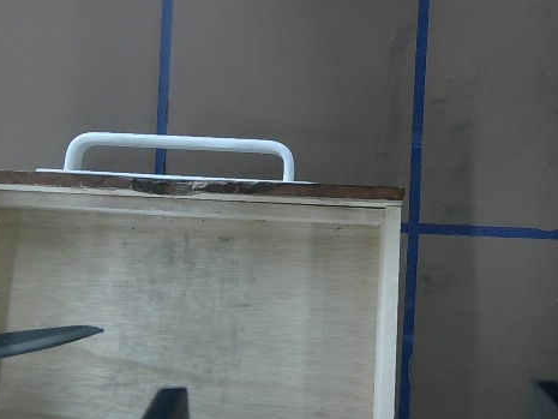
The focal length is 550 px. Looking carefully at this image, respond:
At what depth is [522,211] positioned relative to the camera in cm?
50.5

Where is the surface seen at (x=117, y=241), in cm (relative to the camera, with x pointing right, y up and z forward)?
(-12.5, -2.5, 43.9)

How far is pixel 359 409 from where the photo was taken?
409 millimetres

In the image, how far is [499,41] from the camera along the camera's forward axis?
0.499 meters

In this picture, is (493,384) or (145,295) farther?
(493,384)

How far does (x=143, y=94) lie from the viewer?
540 mm

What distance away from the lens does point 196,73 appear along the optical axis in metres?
0.533

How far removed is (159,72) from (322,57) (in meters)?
0.157

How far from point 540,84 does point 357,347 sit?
29.8 cm

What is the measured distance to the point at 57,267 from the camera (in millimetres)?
440

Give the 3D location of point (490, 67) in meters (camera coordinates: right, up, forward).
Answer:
(0.197, 0.132, 0.501)

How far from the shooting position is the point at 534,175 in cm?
50.2

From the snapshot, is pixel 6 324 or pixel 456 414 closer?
pixel 6 324

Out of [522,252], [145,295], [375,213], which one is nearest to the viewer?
[375,213]

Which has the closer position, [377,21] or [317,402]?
[317,402]

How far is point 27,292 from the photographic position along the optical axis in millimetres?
439

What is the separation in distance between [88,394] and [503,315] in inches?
14.32

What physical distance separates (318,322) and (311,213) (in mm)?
84

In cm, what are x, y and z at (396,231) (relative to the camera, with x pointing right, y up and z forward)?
(8.1, -1.5, 37.9)

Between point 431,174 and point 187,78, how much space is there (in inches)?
9.81

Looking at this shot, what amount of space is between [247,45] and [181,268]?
0.742ft

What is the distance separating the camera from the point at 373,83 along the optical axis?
51.4cm

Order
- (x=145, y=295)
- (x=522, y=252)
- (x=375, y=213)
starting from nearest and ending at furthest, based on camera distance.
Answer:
(x=375, y=213)
(x=145, y=295)
(x=522, y=252)
